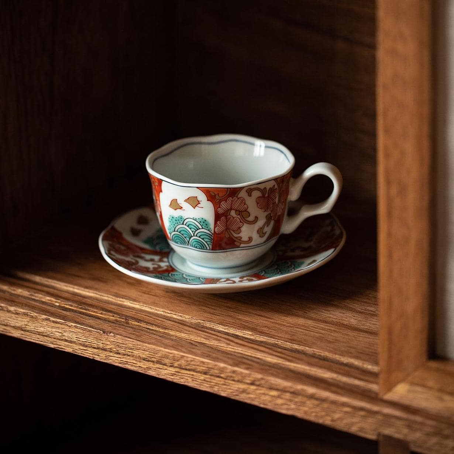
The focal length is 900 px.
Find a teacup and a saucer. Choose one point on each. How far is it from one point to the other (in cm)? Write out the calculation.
Teacup: at (229, 198), depth ≈ 49.4 cm
Saucer: at (175, 272), depth ≈ 52.7 cm
Difference in the image plane ≈ 5.3 cm
Depth difference = 52.7 - 49.4 = 3.3 cm
Total distance = sqrt(difference in the image plane^2 + depth difference^2) = sqrt(5.3^2 + 3.3^2) = 6.2 cm
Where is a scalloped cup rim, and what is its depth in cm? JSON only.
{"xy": [216, 137], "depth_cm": 57.1}
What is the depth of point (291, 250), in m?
0.550
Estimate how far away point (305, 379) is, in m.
0.436
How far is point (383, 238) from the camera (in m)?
0.400
